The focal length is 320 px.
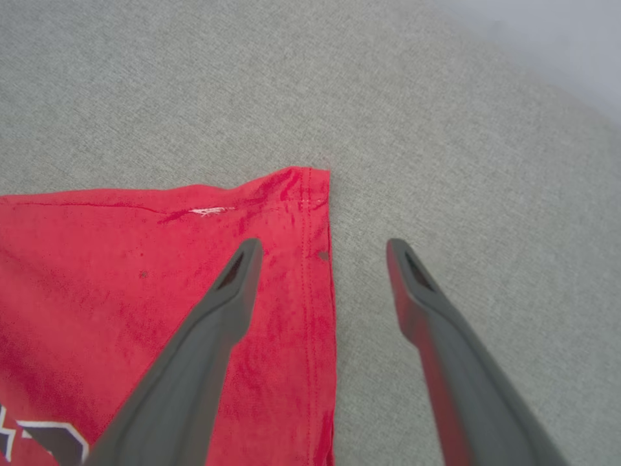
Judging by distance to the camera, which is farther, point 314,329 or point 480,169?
point 480,169

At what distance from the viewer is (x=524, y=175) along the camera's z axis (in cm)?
23.2

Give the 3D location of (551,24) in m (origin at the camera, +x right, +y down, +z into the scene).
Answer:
(0.280, -0.243, 0.342)

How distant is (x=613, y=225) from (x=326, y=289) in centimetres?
23.4

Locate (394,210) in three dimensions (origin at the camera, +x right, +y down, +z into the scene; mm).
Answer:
(58, -16, 215)

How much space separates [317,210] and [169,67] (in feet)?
0.487

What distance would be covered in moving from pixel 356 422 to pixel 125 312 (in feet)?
0.513

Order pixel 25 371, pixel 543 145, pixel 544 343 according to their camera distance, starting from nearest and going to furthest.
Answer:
pixel 25 371 < pixel 544 343 < pixel 543 145

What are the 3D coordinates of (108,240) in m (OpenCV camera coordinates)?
(-0.127, 0.004, 0.200)

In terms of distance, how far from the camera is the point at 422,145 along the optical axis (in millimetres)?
228

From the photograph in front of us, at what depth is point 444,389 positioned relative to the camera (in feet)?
0.210

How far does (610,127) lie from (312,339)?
312 millimetres

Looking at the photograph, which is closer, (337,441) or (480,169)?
(337,441)

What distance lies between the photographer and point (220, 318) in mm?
74

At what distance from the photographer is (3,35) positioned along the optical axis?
0.222 meters

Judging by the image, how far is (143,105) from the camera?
0.217 meters

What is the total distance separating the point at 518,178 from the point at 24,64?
371 mm

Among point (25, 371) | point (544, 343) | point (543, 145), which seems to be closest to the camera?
point (25, 371)

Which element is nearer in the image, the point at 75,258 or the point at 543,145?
the point at 75,258

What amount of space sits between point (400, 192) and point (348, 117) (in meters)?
0.066

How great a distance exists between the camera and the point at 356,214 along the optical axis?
0.697 feet

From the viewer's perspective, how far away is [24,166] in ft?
0.673

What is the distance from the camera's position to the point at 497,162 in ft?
0.762
